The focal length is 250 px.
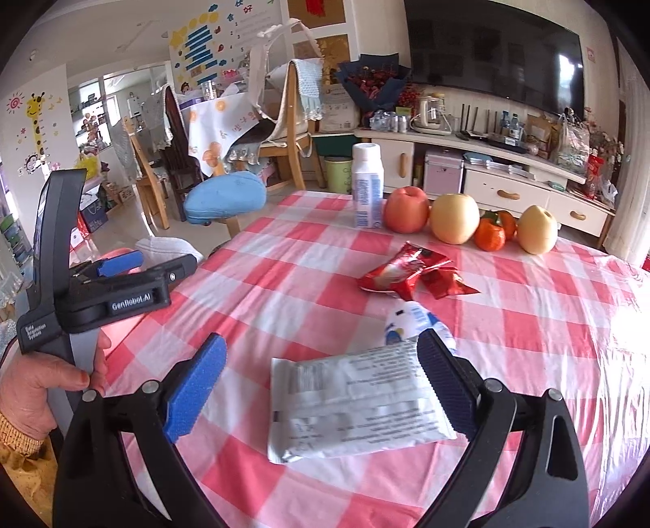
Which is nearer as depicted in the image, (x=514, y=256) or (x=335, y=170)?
(x=514, y=256)

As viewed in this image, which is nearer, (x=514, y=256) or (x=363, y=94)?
(x=514, y=256)

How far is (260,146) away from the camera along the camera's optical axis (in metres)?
1.296

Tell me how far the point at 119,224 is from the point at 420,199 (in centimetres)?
277.2

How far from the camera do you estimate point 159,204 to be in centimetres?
145.8

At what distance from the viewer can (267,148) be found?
4.281 ft

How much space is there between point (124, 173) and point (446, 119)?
229.2 centimetres

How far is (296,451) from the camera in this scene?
0.469 ft

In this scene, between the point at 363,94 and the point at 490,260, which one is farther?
the point at 363,94

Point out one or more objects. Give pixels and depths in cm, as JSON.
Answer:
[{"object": "white-blue wrapper", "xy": [406, 323], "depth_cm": 20.9}, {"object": "red-checked tablecloth", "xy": [293, 284], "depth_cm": 31.1}, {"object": "milk carton", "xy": [367, 187], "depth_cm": 35.3}, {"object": "white flat packet", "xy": [358, 405], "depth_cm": 15.8}, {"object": "apple", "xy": [406, 208], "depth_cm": 34.7}, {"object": "crumpled red wrapper", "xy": [409, 273], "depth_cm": 26.3}]

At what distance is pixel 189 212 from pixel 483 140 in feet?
4.945

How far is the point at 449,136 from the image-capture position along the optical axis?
113.8 cm

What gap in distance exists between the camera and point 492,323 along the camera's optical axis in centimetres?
22.6

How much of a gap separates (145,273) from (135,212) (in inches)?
109.51

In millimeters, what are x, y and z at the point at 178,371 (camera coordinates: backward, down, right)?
(-78, 41, -55)

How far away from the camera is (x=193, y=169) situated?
1.267 meters

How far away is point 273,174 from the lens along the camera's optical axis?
190.4 cm

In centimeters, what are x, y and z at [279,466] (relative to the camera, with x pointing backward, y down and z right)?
(-14.4, 15.6, -3.2)
